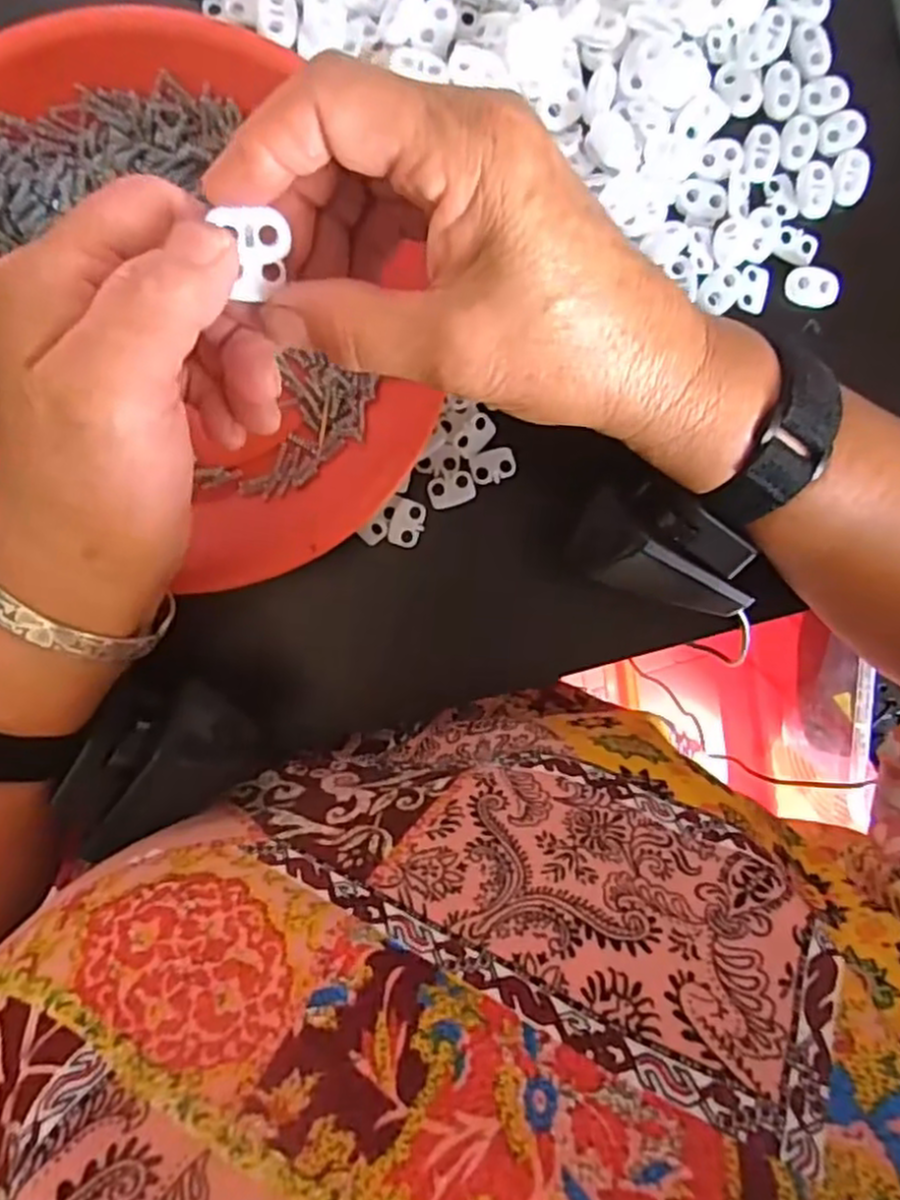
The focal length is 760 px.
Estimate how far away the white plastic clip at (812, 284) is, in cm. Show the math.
Edge pixels: (783, 287), (840, 287)
Actual size ≈ 2.4 cm
Size in the image = 840 − 783 = 57 px
Distance = focal length × actual size ÷ size in the image = 760 × 2.4 ÷ 57 = 32.0 cm
